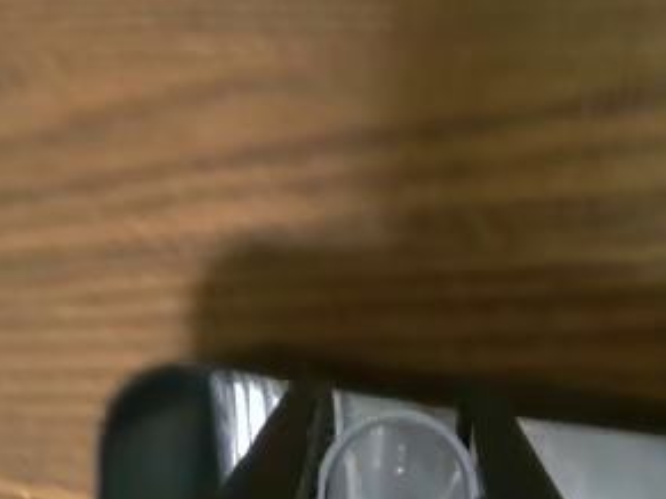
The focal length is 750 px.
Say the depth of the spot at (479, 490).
Roughly 79 millimeters.
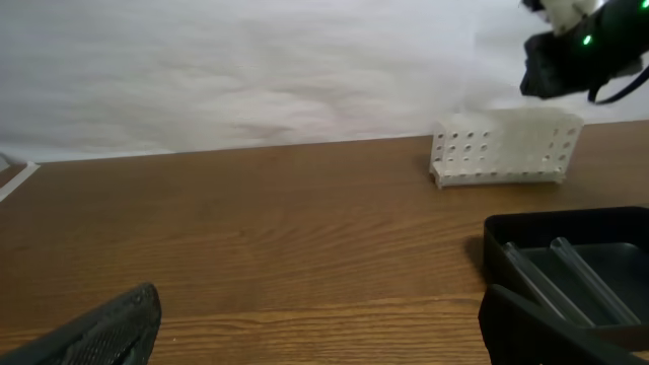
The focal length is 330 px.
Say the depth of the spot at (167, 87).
Roughly 579 millimeters.
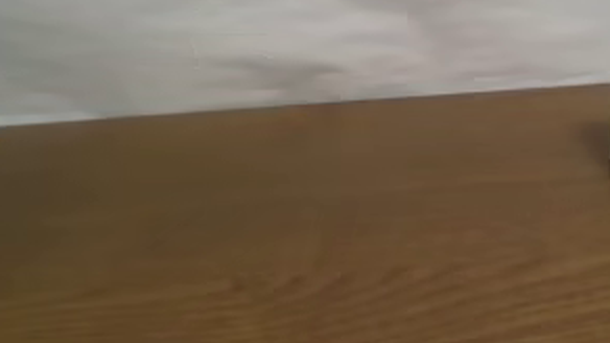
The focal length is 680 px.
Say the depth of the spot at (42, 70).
Roughly 655 millimeters.
